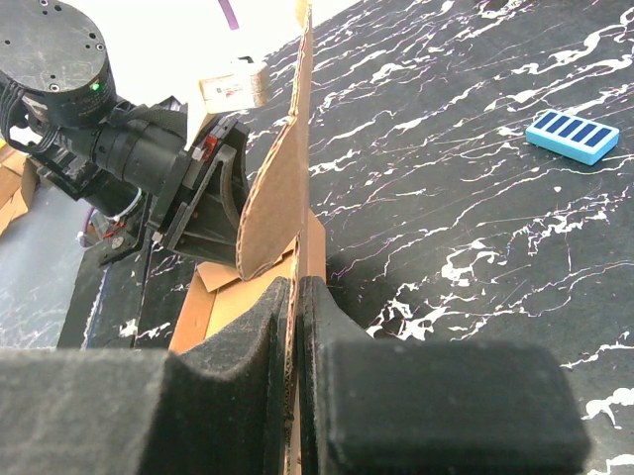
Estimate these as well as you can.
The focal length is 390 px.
> Tell me how far into the scene point [489, 167] sits, measured from the camera.
333 mm.
> Quick one: how much further out is point [399, 129] than point [541, 315]?
169 mm.
> What's the distance from my viewpoint to point [100, 411]?
30 mm.
